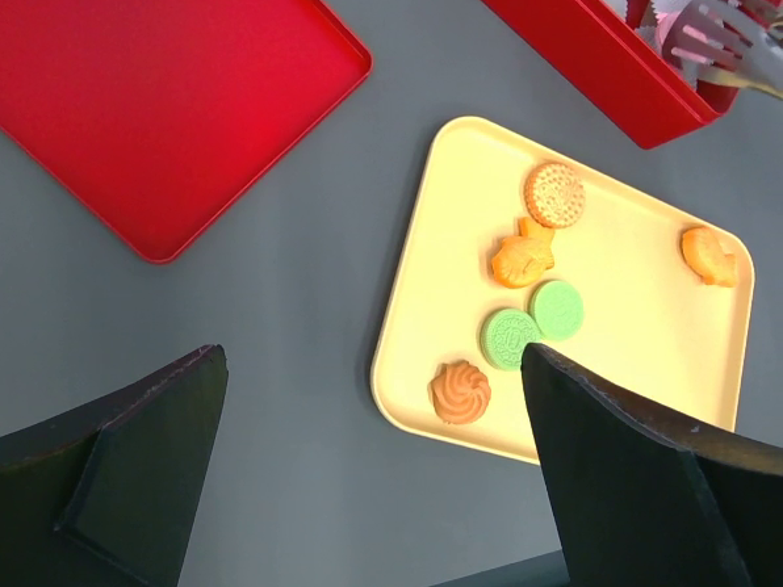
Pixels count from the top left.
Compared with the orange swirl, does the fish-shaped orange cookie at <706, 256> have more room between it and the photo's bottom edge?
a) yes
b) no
a
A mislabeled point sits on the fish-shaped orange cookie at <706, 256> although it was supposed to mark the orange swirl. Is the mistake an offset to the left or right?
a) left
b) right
b
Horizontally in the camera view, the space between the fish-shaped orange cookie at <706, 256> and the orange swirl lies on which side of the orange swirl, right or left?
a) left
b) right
b
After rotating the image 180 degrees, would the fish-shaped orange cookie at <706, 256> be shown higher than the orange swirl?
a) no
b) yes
a
